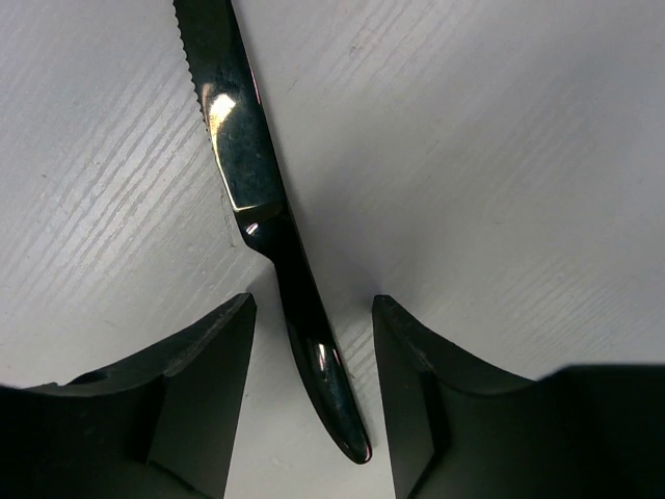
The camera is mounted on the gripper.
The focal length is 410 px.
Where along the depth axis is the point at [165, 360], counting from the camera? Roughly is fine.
The point at [165, 360] sits about 0.09 meters away.
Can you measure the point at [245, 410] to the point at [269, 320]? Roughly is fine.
It's about 0.04 meters.
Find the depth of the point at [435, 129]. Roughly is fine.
The point at [435, 129] sits about 0.13 meters away.
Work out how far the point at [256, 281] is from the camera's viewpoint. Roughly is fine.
About 0.14 meters.
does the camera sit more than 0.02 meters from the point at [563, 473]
yes
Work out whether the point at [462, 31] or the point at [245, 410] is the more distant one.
I'd go with the point at [245, 410].
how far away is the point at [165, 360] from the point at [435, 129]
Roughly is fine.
About 0.10 meters, straight-line.
